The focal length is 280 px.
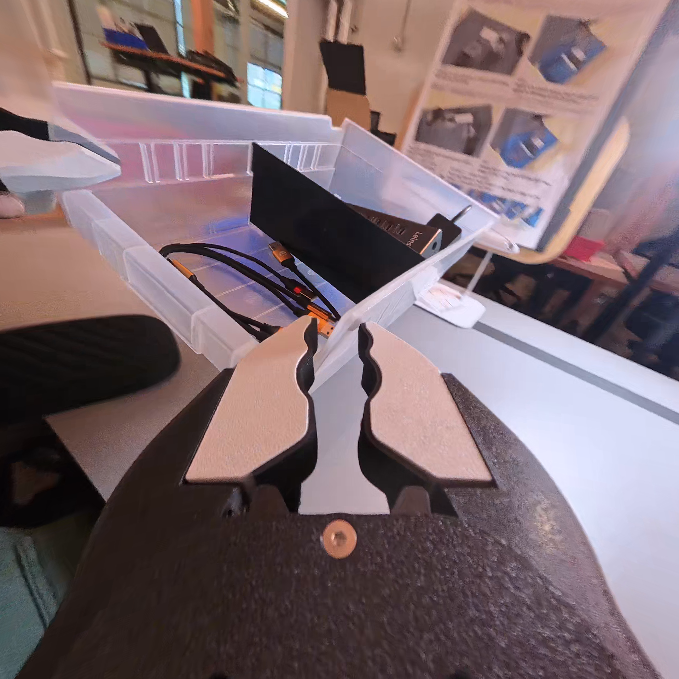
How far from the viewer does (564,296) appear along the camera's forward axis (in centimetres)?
186.2

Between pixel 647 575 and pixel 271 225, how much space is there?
0.47 m

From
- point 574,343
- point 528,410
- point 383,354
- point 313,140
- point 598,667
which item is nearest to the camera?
point 598,667

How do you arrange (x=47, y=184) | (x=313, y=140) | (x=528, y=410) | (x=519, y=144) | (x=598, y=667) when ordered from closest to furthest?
1. (x=598, y=667)
2. (x=47, y=184)
3. (x=313, y=140)
4. (x=528, y=410)
5. (x=519, y=144)

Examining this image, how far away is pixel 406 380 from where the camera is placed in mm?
90

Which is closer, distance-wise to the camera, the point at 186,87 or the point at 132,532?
the point at 132,532

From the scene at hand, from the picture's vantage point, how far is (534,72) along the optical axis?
444mm

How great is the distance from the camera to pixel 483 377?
44.2 centimetres

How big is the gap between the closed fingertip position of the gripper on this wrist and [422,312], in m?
0.47

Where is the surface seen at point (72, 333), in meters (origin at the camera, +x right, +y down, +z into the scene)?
(-0.293, -0.006, 0.312)

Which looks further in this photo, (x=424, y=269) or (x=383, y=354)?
(x=424, y=269)

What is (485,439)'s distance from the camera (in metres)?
0.07

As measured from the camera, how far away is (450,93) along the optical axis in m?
0.49

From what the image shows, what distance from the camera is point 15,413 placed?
242mm

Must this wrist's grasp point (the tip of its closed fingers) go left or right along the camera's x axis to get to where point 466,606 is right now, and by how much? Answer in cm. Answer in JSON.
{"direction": "right", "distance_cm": 1.9}

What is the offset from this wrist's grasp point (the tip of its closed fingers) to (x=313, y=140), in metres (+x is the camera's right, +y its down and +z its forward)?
(-0.027, -0.209, 0.167)

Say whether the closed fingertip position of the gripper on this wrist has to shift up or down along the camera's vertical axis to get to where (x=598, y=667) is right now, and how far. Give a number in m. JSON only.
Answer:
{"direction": "down", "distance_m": 0.051}

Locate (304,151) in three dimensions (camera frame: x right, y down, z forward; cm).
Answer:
(-3.8, -20.6, 31.1)

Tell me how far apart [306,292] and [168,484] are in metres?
0.20

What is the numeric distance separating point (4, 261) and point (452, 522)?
2.142 ft

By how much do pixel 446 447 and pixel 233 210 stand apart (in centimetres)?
29.5

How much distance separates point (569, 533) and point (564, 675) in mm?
24

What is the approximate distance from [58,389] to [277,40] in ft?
22.59

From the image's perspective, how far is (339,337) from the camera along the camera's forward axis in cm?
13.1

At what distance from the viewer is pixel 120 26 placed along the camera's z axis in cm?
274.0

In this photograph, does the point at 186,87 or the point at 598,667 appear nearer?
the point at 598,667

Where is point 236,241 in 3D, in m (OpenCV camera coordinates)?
(-0.104, -0.099, 0.287)
